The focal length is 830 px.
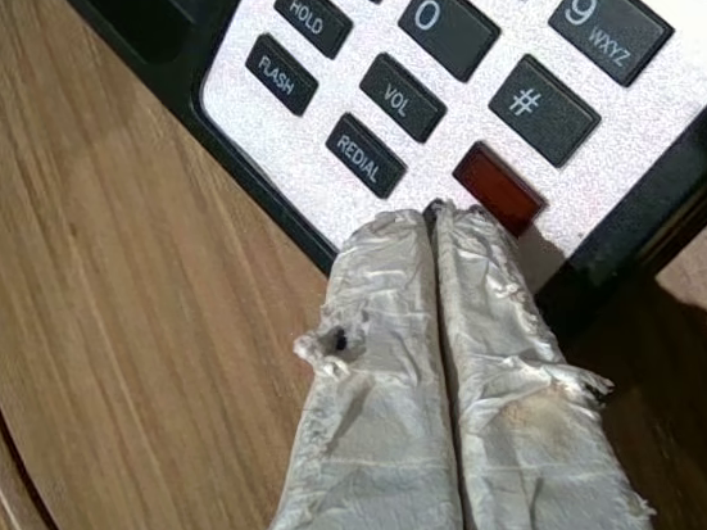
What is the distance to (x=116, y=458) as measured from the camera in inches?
9.86

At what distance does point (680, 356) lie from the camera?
0.515ft

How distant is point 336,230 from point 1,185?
0.493ft

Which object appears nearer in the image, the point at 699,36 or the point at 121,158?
the point at 699,36

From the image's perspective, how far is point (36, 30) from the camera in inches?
9.45

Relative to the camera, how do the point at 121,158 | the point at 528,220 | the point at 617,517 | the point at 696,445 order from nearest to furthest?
the point at 617,517
the point at 528,220
the point at 696,445
the point at 121,158

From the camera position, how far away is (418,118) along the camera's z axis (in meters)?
0.14

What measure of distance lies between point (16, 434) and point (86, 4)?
6.12 inches

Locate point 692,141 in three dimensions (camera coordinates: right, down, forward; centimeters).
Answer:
(4.6, -1.7, 11.3)

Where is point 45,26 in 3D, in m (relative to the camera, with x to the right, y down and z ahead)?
(-0.088, -0.068, 0.238)

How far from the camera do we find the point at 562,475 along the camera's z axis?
0.08 meters

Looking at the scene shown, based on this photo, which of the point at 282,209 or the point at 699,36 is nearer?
the point at 699,36

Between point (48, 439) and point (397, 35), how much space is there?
19.2 centimetres

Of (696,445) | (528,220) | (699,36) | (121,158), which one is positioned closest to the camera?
(699,36)

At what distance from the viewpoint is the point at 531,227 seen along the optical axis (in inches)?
5.08

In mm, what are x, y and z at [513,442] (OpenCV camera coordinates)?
(16, 18, 81)

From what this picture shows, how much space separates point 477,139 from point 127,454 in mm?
165

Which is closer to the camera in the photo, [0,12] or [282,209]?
[282,209]

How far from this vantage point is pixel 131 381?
0.24m

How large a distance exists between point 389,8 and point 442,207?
0.120 ft

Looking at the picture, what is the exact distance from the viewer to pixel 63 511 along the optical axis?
0.879ft

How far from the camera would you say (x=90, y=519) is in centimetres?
26.1

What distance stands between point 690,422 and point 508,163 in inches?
2.69
